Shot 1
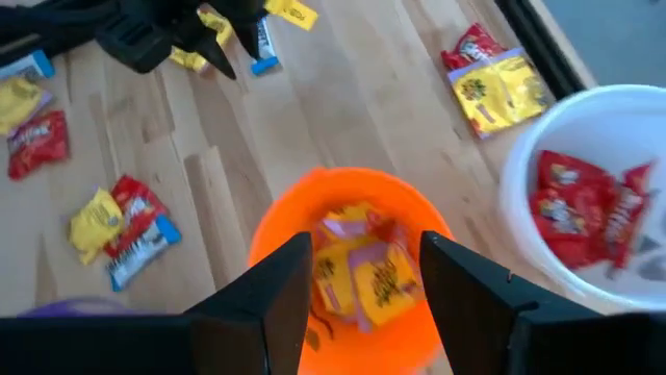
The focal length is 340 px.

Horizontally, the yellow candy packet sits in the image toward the left.
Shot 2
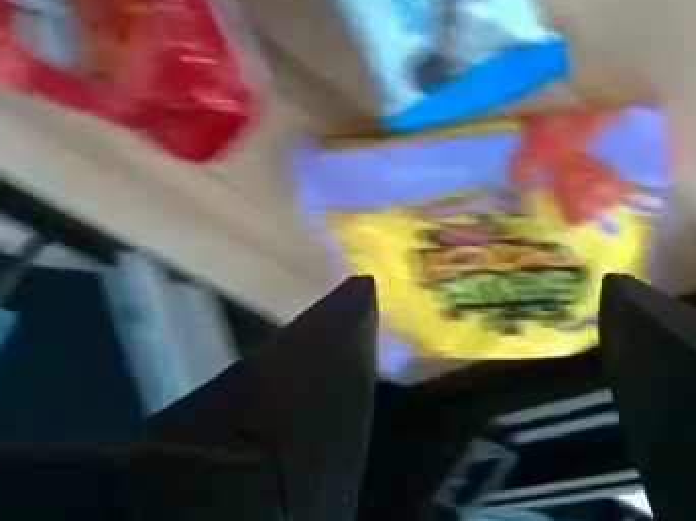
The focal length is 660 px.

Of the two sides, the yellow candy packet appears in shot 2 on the right.
